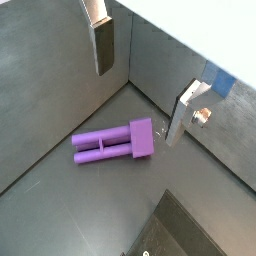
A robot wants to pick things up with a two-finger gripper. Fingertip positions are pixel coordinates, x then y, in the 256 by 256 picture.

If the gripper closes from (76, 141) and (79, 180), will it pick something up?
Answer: No

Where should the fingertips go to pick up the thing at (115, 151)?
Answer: [[114, 126], [121, 163]]

